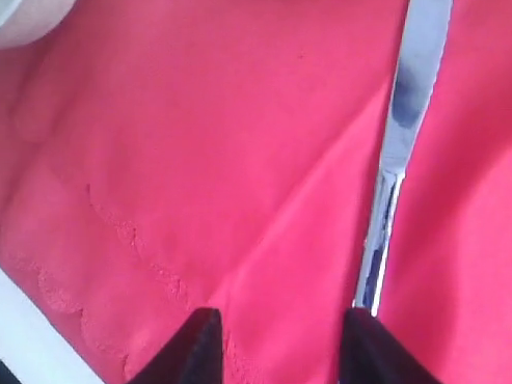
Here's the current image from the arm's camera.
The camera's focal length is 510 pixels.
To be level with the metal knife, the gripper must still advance 118 mm.
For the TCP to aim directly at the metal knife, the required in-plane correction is 60 mm right and 76 mm up.
